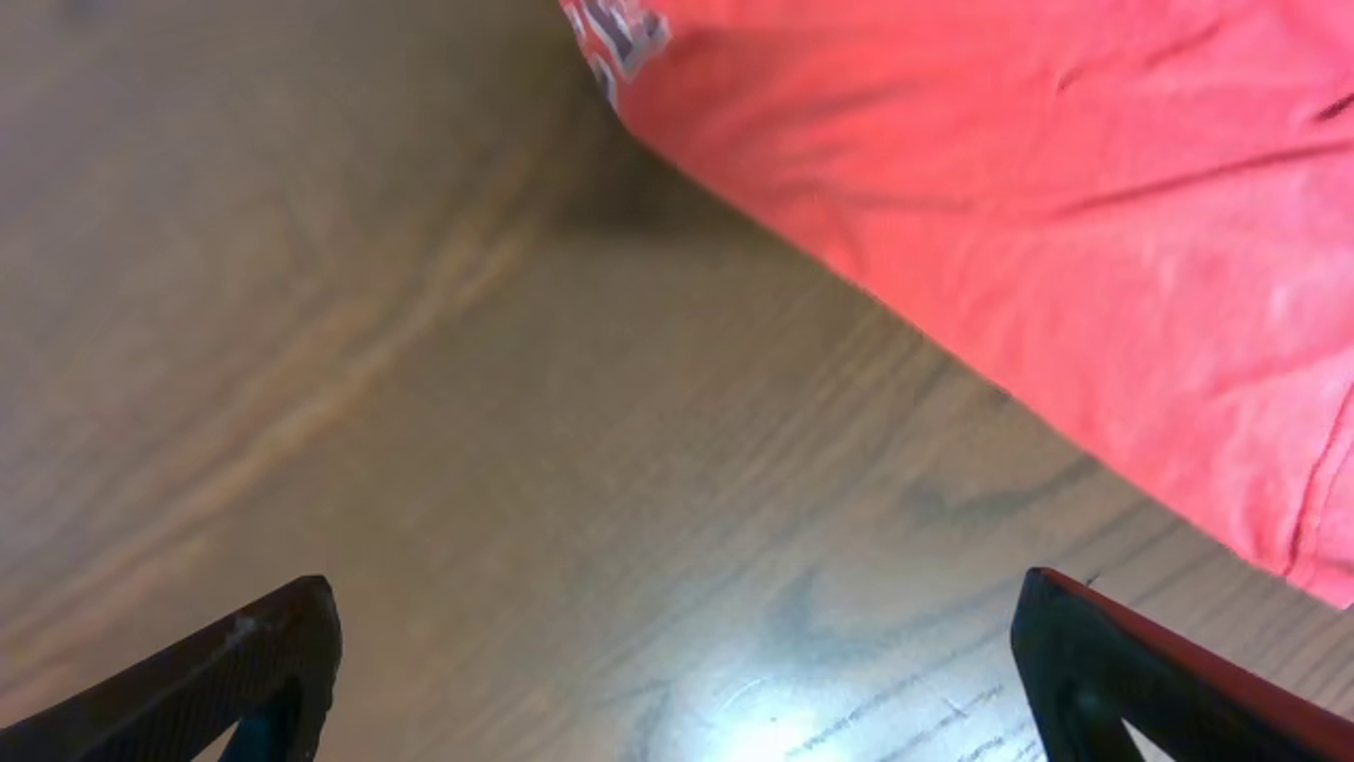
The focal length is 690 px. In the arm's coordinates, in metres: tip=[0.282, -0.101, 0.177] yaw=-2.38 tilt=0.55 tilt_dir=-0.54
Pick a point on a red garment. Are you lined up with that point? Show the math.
Red garment: pixel (1054, 166)
Going straight down, the gripper lands at: (746, 509)
Gap right in the image ≈ 0.120 m
Gap up in the image ≈ 0.133 m
Image right, in the arm's axes = (cos(yaw), sin(yaw)) = (cos(-2.38), sin(-2.38)) = (-0.724, -0.690)
Image up, in the arm's axes = (-sin(yaw), cos(yaw)) = (0.690, -0.724)
Move = gap right · image right + gap up · image up = 0.120 · (-0.724, -0.690) + 0.133 · (0.690, -0.724) = (0.005, -0.179) m
Goal = tip + move = (0.282, -0.101) + (0.005, -0.179) = (0.287, -0.280) m
Length of the move = √(0.005² + (-0.179)²) = 0.179 m
Lined up (within 0.02 m)? 0.179 ≥ 0.02, so no
